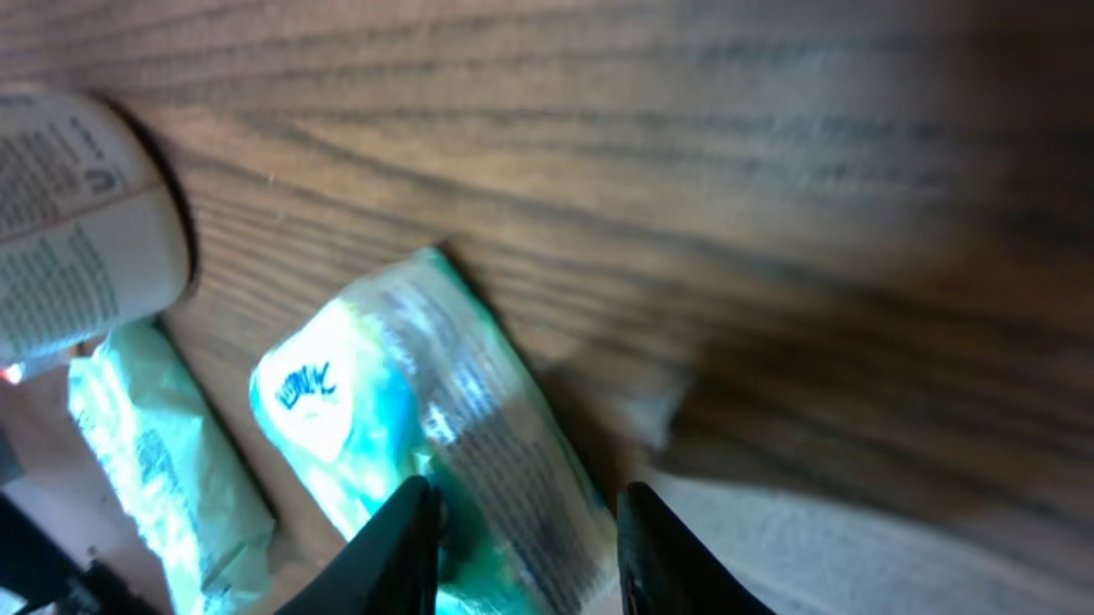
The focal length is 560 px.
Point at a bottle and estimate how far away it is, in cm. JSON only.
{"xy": [93, 231], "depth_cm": 13.6}
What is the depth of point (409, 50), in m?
0.10
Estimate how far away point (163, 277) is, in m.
0.16
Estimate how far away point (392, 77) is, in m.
0.10
